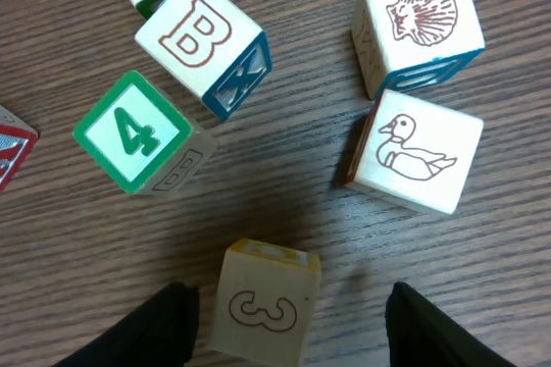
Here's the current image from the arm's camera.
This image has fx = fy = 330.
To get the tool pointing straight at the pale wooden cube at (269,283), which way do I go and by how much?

Left: 0.2cm / up: 0.4cm

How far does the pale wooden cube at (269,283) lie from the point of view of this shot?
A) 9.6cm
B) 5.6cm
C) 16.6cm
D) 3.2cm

A) 9.6cm

